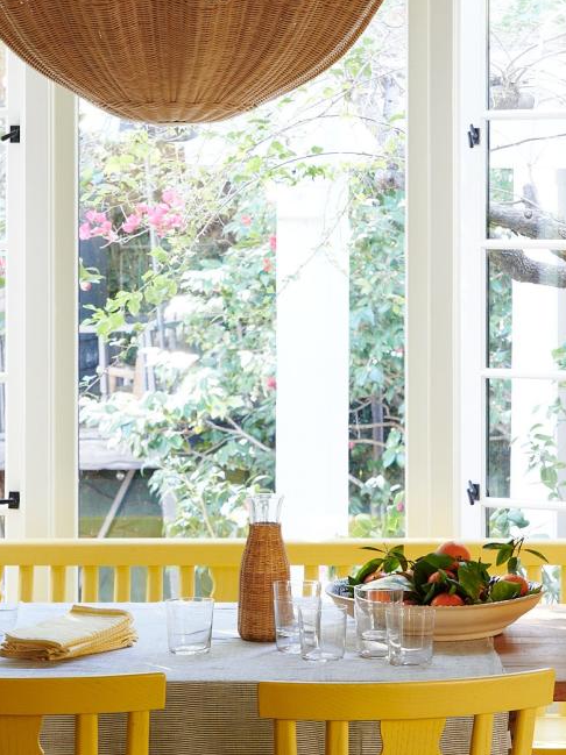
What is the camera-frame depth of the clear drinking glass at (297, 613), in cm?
248.4
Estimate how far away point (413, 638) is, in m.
2.406
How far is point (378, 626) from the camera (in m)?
2.477
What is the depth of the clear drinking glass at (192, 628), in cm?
248.8
